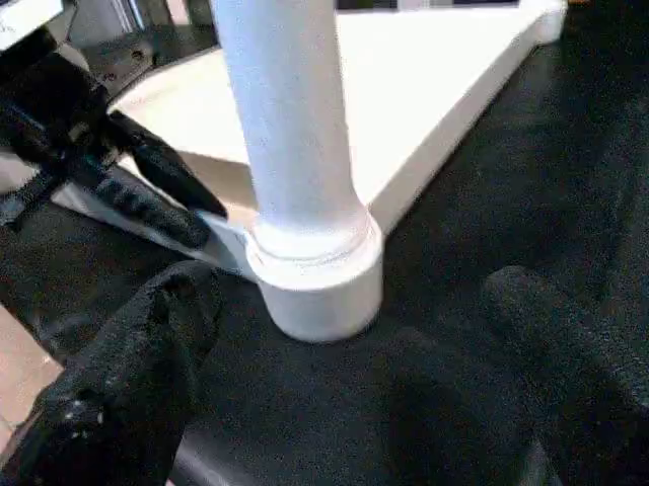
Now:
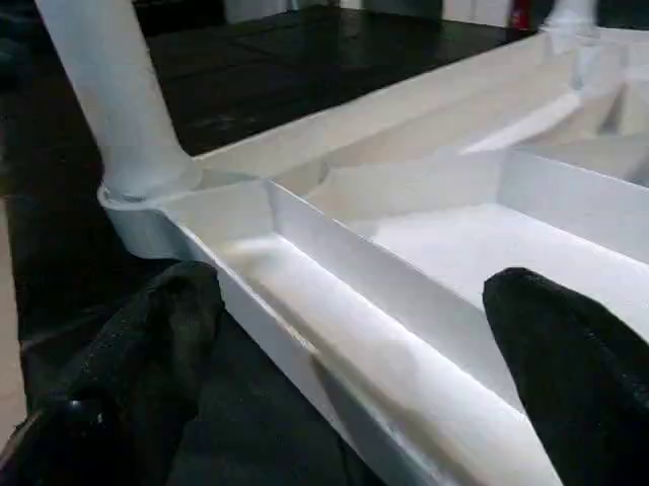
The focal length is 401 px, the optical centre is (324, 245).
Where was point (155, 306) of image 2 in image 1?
on the gripper
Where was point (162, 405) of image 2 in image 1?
on the gripper
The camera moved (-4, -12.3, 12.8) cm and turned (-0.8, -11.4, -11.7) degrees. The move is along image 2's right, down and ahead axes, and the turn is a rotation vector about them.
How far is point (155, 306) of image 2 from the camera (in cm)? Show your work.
Same point in image 1: it moves with the camera, so can't triangulate
Estimated depth ≈ 7.5 cm
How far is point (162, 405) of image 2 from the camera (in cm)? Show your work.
Same point in image 1: it moves with the camera, so can't triangulate
Estimated depth ≈ 6.9 cm
